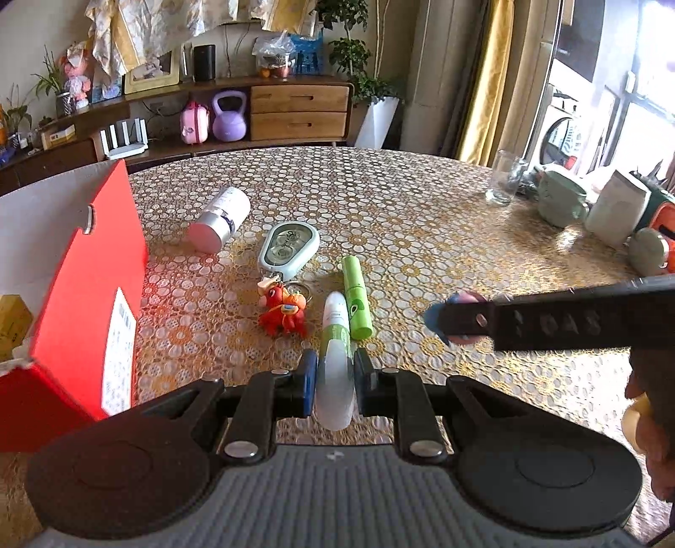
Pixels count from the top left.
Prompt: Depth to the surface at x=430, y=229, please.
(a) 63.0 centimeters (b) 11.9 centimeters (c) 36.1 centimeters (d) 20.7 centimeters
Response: (c)

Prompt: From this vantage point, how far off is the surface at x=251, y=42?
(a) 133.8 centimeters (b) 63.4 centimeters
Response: (a)

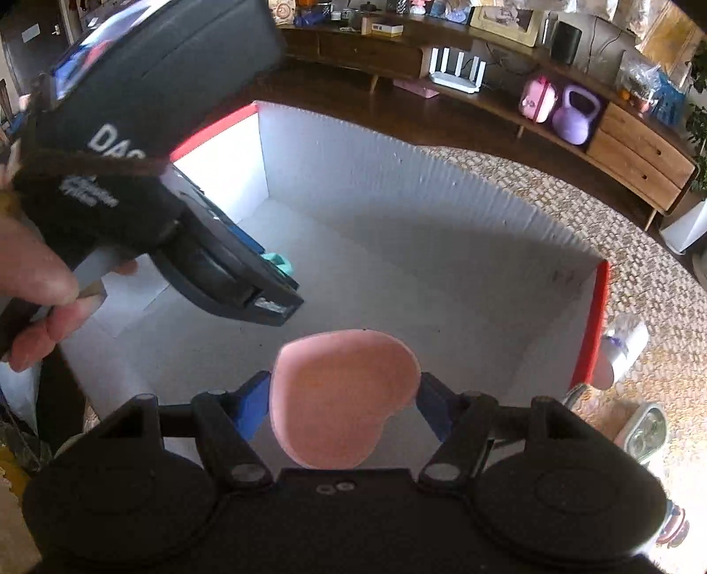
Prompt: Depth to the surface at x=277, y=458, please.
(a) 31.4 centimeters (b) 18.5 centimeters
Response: (b)

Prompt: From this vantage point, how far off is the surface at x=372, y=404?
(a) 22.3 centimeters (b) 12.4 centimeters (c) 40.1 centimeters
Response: (b)

